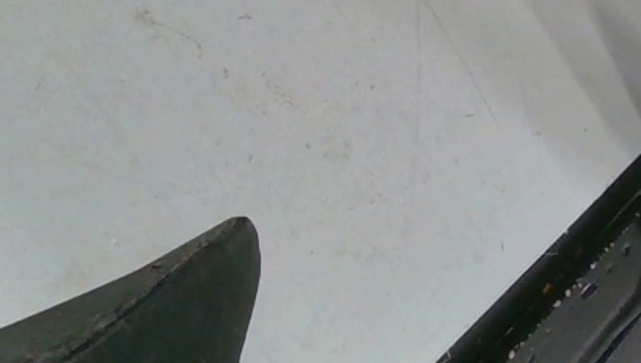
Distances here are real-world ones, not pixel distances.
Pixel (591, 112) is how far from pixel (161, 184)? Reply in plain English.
33.1 cm

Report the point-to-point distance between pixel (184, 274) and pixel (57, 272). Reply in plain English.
Roughly 26.6 cm.

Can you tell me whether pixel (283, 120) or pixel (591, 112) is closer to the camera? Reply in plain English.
Going with pixel (283, 120).

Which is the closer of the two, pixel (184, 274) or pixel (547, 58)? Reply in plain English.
Pixel (184, 274) is closest.

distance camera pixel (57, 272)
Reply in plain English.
It's 36.1 cm away.

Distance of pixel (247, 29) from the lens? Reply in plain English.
I'd say 41.5 cm.

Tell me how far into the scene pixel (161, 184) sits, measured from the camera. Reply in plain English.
It's about 38.5 cm away.

